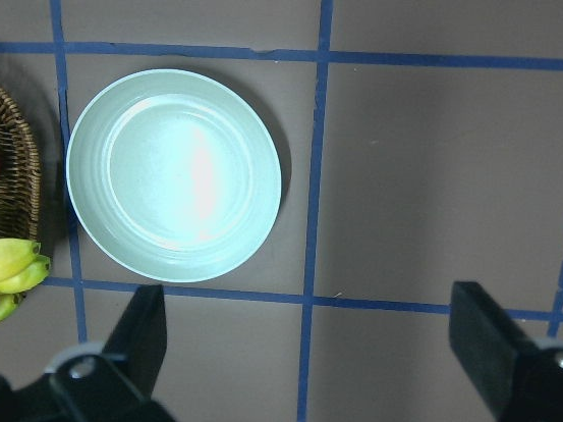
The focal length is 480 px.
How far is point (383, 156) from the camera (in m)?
0.43
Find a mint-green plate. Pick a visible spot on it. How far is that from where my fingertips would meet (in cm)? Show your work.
Where the fingertips would meet: pixel (306, 293), depth ≈ 15.9 cm
Mint-green plate: pixel (174, 174), depth ≈ 44.2 cm
Forward = object depth - fingertip depth = 44.2 - 15.9 = 28.3 cm
Right of the fingertips ≈ -10.2 cm
Down from the fingertips ≈ -4.1 cm
Total distance = sqrt(forward^2 + right^2 + down^2) = sqrt(28.3^2 + (-10.2)^2 + (-4.1)^2) = 30.4 cm
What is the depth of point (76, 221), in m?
0.47
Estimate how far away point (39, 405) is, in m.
0.10
